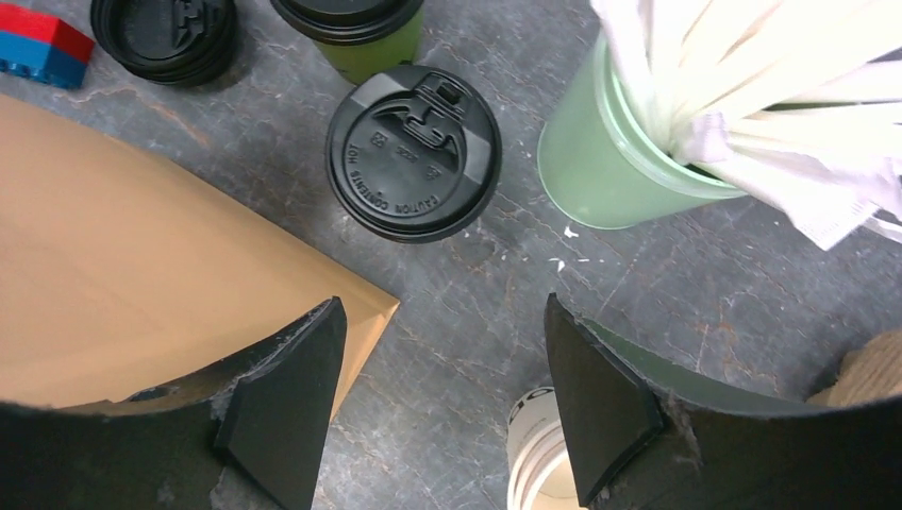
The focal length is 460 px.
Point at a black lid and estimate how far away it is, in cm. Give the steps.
Position in the image: (415, 137)
Endpoints: (414, 66), (414, 241)
Apparent size = 241 - 66 = 175 px
Physical size ≈ 8.4 cm
Distance from the camera = focal length × physical size / apparent size = 460 × 8.4 / 175 = 22.1 cm
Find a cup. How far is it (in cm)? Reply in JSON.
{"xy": [362, 31], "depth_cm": 23.4}
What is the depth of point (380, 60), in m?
0.274
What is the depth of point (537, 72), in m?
0.345
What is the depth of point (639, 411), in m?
0.076
